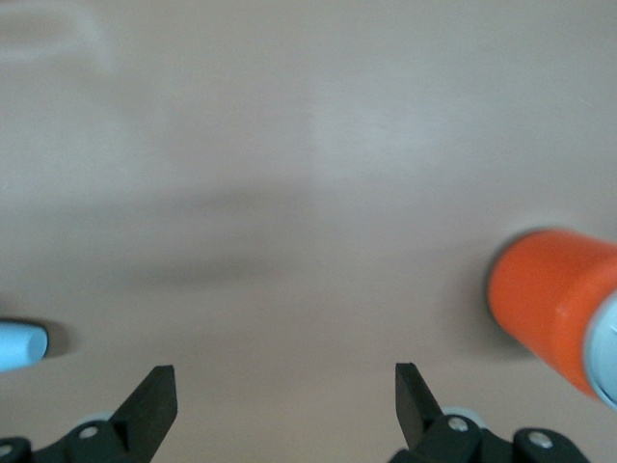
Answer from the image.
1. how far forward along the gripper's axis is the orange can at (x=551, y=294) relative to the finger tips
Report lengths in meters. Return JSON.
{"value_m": 0.267}
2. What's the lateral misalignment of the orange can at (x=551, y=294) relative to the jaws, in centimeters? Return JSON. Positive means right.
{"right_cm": 29.8}
